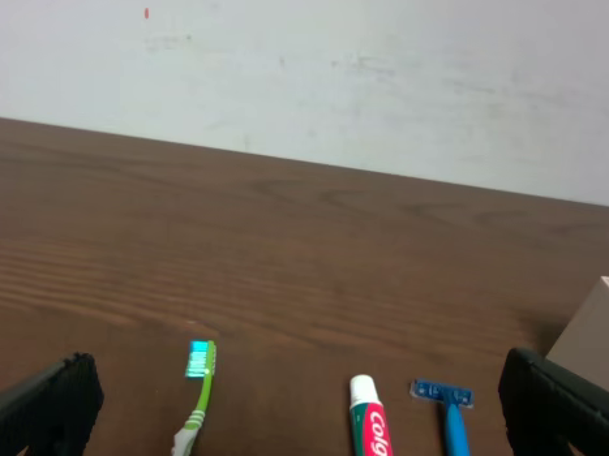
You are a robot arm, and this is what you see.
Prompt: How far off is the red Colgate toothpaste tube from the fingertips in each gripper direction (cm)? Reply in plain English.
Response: 4.8 cm right, 14.7 cm down and 10.3 cm forward in the gripper frame.

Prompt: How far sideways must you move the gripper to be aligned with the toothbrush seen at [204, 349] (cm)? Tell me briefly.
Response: Approximately 6.0 cm left.

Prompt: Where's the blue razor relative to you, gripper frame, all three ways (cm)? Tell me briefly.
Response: Roughly 11.6 cm right, 16.6 cm down and 14.0 cm forward.

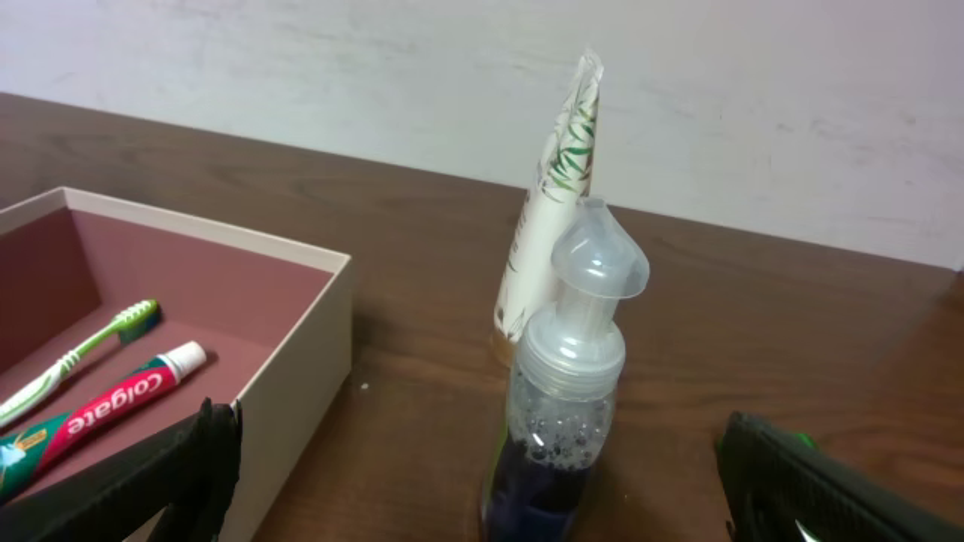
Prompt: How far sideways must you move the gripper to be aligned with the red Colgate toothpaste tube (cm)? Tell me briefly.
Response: Approximately 21.1 cm left.

